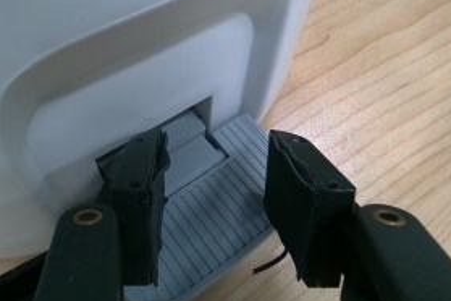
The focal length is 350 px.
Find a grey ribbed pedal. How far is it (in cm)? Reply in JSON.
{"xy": [215, 227], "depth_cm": 9.5}
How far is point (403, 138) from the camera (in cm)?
13.7
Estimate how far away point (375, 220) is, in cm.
6.6
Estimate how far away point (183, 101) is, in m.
0.101
